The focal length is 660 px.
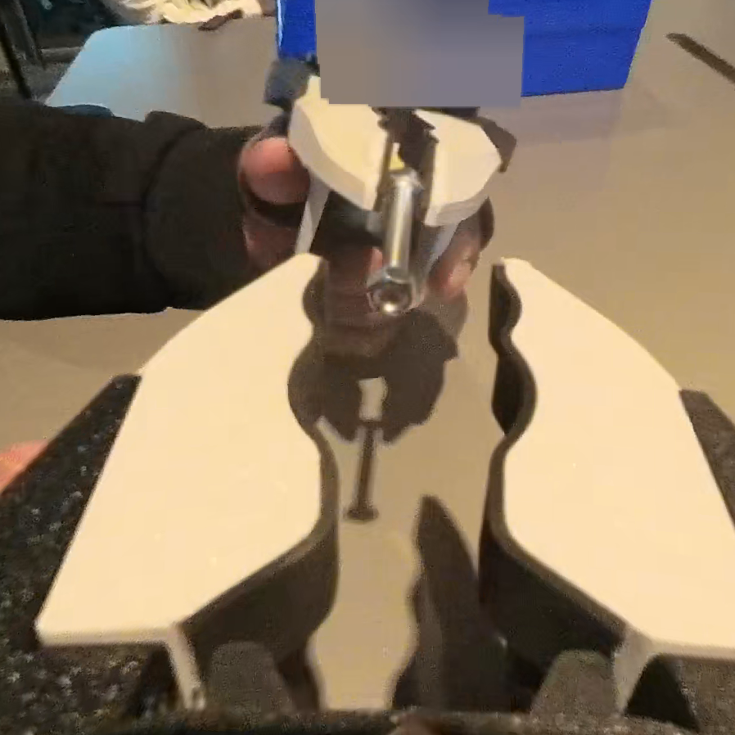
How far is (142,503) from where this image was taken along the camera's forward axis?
77 millimetres

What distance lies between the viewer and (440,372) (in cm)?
30.1

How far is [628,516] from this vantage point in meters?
0.072

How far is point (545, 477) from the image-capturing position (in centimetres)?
7.7

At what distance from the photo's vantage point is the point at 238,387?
9.1cm

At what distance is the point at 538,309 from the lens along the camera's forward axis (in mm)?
105

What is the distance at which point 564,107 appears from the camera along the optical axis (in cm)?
49.9

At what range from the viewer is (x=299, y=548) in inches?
2.84
